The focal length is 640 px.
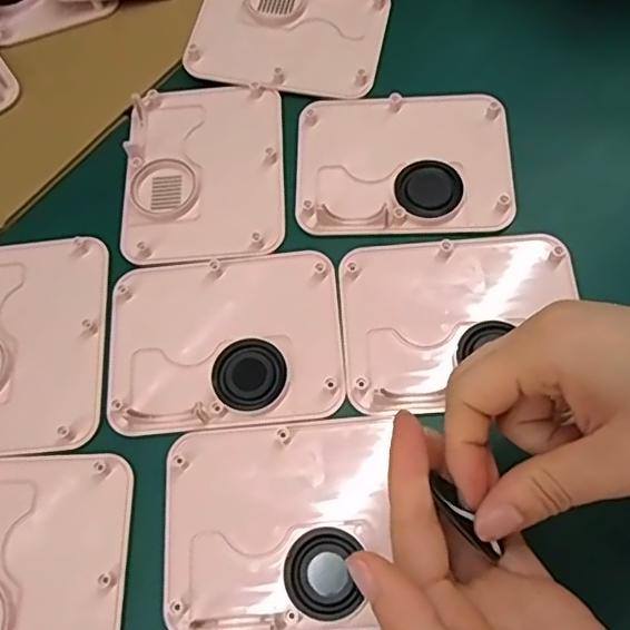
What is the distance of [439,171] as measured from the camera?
37.1 cm

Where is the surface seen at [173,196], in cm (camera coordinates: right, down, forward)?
(-8.7, -7.2, 38.9)

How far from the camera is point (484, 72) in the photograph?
408 millimetres

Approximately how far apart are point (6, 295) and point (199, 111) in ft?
0.540

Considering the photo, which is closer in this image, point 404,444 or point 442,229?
point 404,444

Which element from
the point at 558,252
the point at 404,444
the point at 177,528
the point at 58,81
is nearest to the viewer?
the point at 404,444

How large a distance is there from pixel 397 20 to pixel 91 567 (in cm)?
37.9

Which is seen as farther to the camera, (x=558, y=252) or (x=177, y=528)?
(x=558, y=252)

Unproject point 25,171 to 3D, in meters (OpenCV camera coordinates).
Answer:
(-0.185, -0.091, 0.406)

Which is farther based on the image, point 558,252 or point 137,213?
point 137,213

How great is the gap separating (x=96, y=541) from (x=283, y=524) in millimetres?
92

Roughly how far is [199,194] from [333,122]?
0.095 meters

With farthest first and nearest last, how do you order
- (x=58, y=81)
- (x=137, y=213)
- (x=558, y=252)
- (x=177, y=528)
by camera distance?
(x=58, y=81)
(x=137, y=213)
(x=558, y=252)
(x=177, y=528)

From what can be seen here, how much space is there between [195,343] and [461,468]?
6.83 inches

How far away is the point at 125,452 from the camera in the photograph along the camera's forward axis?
12.92 inches

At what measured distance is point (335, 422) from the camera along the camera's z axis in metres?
0.325

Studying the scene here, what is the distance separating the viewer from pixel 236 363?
0.336 m

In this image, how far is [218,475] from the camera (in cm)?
31.9

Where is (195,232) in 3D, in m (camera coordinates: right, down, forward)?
(-0.071, -0.049, 0.378)

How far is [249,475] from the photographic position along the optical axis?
31.9 centimetres

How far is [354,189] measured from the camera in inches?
14.96

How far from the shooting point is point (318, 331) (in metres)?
0.343

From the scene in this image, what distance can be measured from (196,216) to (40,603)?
220 mm
